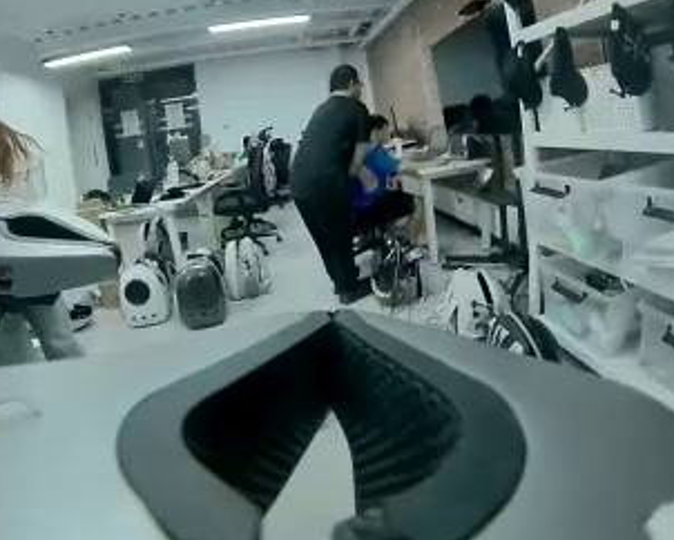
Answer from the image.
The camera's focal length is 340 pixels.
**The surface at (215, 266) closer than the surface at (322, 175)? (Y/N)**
N

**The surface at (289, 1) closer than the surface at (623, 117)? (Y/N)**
N

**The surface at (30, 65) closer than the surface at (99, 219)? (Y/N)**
N

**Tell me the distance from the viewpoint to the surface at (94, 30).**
Its depth is about 280 centimetres.

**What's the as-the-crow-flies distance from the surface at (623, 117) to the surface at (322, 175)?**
148 centimetres or so.

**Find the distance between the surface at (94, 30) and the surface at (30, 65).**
Looks like 102 centimetres.

